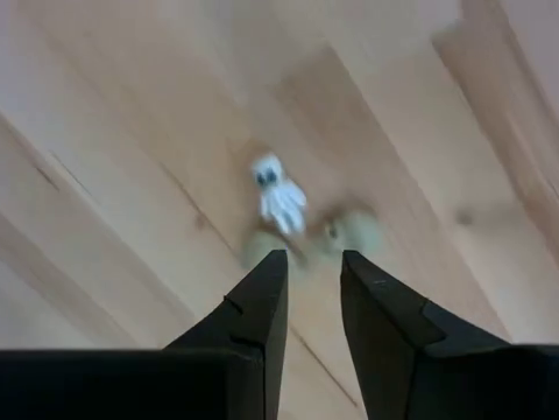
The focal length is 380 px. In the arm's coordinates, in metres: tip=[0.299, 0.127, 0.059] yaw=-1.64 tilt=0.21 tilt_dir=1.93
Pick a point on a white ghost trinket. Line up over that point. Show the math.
White ghost trinket: at (278, 200)
Where the gripper would land: (339, 188)
Error right in the image ≈ -0.024 m
Error up in the image ≈ -0.002 m
Image right, in the arm's axes = (cos(yaw), sin(yaw)) = (cos(-1.64), sin(-1.64)) = (-0.069, -0.998)
Image up, in the arm's axes = (-sin(yaw), cos(yaw)) = (0.998, -0.069)
Move = error right × image right + error up × image up = -0.024 × (-0.069, -0.998) + (-0.002) × (0.998, -0.069) = (0.000, 0.024) m
New position = tip + move = (0.299, 0.127) + (0.000, 0.024) = (0.299, 0.151) m
Distance to move = √(0.000² + 0.024²) = 0.024 m
Lined up already (within 0.02 m)? 0.024 ≥ 0.02, so no
